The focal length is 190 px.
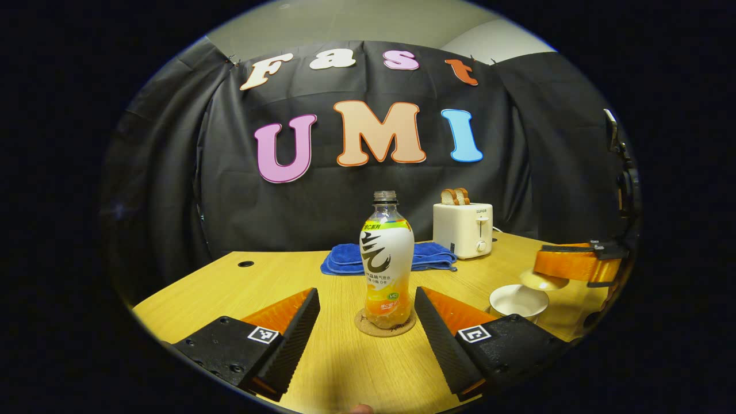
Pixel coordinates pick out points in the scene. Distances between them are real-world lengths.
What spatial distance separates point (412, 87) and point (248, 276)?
97.0 centimetres

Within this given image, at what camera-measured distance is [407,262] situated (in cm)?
18.5

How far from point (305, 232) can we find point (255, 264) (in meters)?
0.229

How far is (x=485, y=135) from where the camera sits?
678 mm

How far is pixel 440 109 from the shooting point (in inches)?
25.39

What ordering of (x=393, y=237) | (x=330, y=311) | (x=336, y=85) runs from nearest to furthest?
(x=393, y=237) → (x=330, y=311) → (x=336, y=85)

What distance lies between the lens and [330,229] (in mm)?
637

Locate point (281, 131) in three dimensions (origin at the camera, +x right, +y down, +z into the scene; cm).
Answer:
(-32.2, -34.0, 58.8)

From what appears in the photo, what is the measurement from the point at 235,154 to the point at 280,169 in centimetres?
22.4

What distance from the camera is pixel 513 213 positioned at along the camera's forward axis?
2.141ft

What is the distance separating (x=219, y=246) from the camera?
0.561 metres

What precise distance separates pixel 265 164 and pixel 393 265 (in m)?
0.626

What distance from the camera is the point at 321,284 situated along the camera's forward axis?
1.146 ft

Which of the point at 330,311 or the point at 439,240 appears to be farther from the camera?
the point at 439,240

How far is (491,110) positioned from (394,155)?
2.254 ft

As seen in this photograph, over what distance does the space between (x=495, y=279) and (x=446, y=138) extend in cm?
62.7

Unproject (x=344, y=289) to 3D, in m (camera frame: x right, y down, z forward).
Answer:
(-0.042, 0.174, 0.327)

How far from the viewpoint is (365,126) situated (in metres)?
0.600

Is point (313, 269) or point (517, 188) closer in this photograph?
point (313, 269)

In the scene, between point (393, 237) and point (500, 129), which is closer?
point (393, 237)

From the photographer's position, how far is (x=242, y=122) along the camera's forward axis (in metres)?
0.549

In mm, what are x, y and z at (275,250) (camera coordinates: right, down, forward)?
(-341, 170, 621)

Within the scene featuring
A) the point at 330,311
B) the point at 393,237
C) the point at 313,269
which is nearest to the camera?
the point at 393,237
